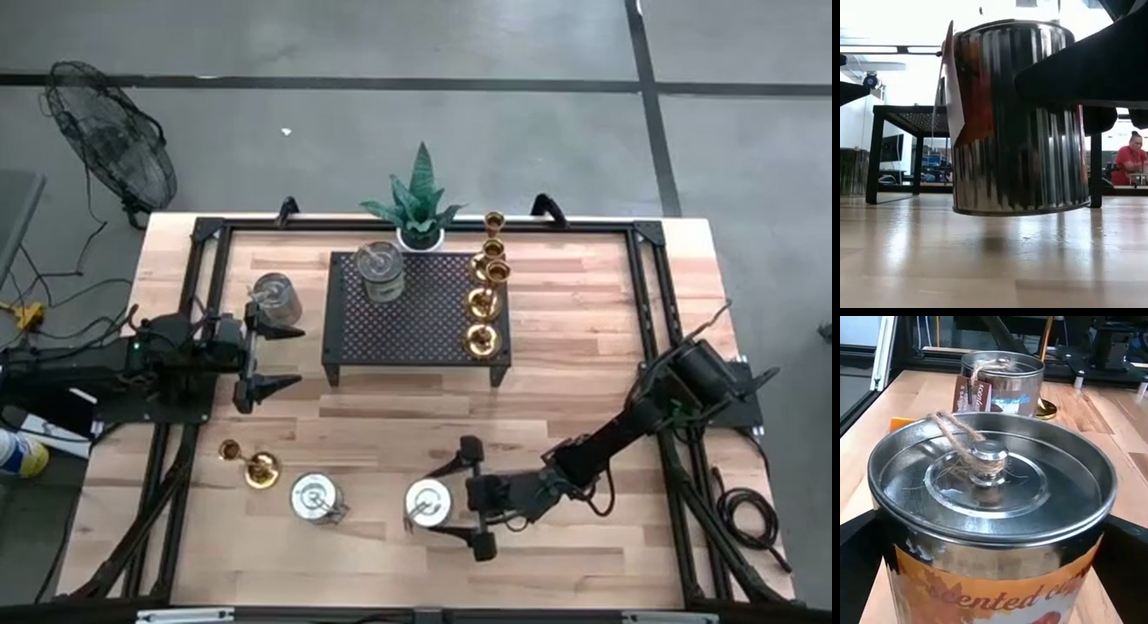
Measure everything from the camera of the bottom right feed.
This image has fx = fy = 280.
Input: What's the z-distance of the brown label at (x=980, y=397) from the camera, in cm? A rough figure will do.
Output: 23 centimeters
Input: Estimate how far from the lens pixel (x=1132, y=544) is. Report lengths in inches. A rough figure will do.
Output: 3 inches
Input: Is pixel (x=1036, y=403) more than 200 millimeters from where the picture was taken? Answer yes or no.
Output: yes
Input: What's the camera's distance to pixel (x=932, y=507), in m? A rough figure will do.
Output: 0.08 meters
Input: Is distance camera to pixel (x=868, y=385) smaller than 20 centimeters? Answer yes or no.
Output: no
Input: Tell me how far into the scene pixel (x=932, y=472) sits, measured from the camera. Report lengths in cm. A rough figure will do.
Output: 9 centimeters
